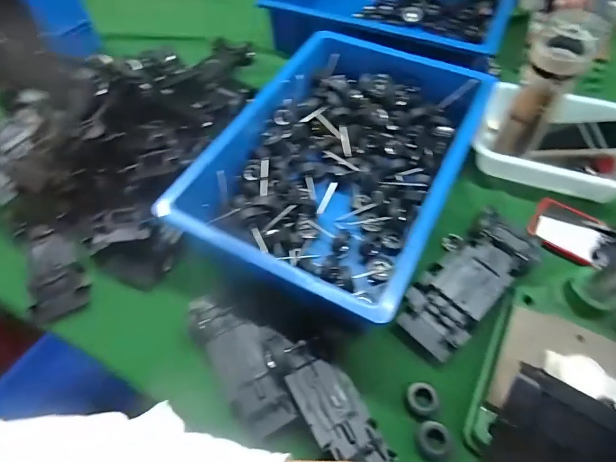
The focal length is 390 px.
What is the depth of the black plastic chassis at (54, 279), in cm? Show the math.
Opposite edges: (53, 233), (53, 322)
Real size ≈ 12.6 cm
Size in pixels = 322 - 233 = 89 px
Depth = focal length * real size / size in pixels = 390 * 12.6 / 89 = 55.2 cm
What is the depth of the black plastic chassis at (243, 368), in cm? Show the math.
Opposite edges: (200, 298), (272, 433)
Real size ≈ 18.7 cm
Size in pixels = sqrt((272 - 200)^2 + (433 - 298)^2) = 153 px
Depth = focal length * real size / size in pixels = 390 * 18.7 / 153 = 47.7 cm
